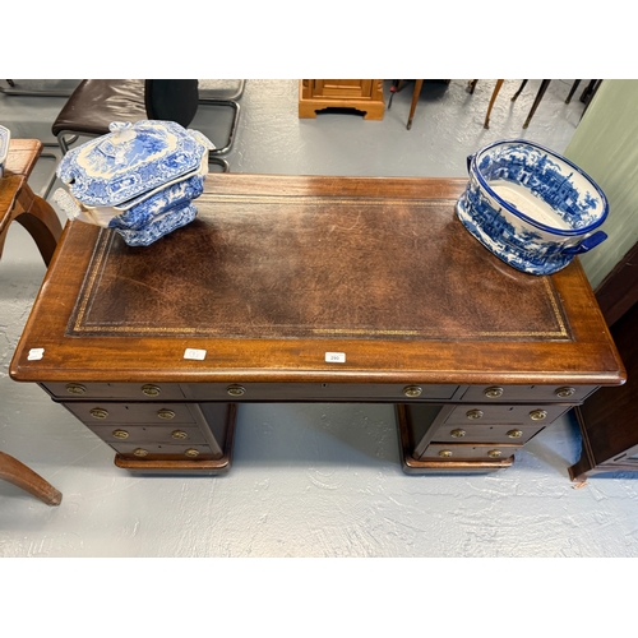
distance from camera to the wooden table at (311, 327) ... 1.21 meters
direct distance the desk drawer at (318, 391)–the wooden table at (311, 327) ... 0.14 meters
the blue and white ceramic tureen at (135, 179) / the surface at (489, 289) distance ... 0.76 meters
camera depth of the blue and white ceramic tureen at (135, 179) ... 1.19 meters
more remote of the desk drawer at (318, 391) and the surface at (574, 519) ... The surface at (574, 519)
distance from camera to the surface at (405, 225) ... 1.39 meters
